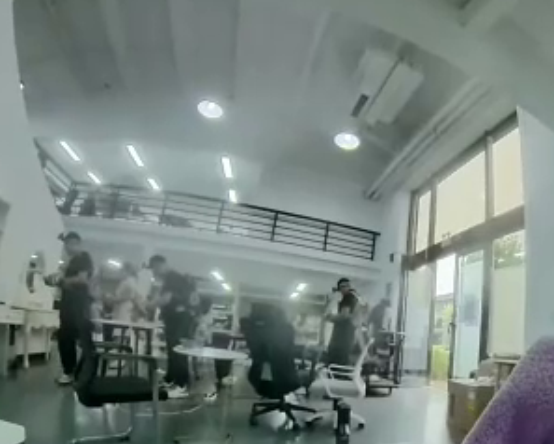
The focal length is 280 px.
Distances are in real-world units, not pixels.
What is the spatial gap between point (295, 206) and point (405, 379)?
14.594 ft

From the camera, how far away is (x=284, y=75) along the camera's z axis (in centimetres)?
503.1

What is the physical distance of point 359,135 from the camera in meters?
5.738

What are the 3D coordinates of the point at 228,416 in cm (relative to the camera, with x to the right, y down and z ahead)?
(-57.1, 167.5, 228.7)

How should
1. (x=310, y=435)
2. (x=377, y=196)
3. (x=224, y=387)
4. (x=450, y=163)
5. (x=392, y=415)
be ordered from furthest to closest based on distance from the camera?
(x=377, y=196), (x=450, y=163), (x=224, y=387), (x=392, y=415), (x=310, y=435)

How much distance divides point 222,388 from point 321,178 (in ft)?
16.592

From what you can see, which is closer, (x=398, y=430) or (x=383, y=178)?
(x=398, y=430)

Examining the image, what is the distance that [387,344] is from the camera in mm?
4127

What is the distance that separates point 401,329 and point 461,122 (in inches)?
149.93

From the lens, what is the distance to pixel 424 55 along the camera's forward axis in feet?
12.505

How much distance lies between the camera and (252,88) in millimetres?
5453

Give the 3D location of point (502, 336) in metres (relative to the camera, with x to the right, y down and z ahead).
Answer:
(2.673, 1.287, 2.465)

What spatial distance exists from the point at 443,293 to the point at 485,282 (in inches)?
40.28

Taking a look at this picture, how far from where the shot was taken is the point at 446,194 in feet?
15.404

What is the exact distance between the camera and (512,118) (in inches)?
135.08

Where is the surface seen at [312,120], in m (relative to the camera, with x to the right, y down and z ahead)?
(0.592, -1.981, 5.750)

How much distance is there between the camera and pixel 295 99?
17.850ft

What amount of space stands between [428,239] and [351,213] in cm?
216.5

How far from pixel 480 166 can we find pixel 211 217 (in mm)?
5349

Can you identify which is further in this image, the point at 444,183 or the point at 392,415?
the point at 444,183

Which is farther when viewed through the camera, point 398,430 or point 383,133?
point 383,133

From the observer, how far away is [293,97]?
213.15 inches

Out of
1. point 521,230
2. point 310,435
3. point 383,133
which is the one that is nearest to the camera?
point 310,435
